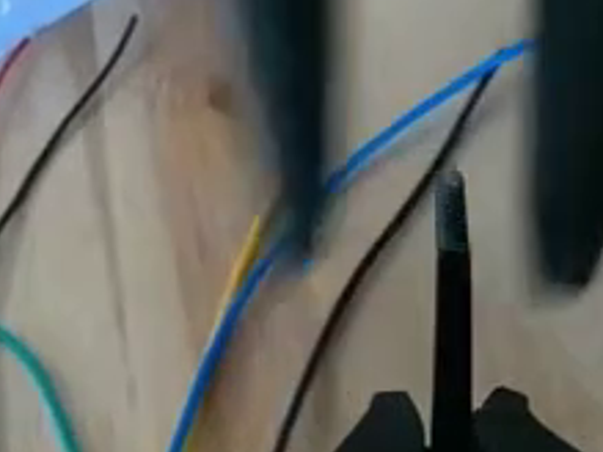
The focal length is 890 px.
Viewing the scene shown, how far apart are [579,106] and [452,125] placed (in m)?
0.112

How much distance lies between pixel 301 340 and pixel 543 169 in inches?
3.42

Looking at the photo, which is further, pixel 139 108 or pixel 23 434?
pixel 139 108

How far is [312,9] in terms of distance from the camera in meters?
0.103

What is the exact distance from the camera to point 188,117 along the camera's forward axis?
0.852ft

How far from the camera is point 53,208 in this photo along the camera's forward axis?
0.821 feet

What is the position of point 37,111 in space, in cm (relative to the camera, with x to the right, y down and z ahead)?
(-8.3, -3.6, 28.9)

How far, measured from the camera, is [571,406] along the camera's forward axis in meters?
0.158

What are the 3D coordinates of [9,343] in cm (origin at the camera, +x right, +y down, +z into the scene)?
(-7.0, 2.8, 21.8)

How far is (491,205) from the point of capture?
0.198 meters

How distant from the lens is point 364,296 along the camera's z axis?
192mm

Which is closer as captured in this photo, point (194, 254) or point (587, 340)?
point (587, 340)

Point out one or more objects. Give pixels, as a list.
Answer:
- ziptie (447, 299)

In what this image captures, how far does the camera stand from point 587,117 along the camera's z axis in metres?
0.108

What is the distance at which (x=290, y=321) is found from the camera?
194 millimetres

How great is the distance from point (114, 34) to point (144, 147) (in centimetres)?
6.8

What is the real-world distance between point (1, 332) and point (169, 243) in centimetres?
4.6

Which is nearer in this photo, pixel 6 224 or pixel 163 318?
pixel 163 318
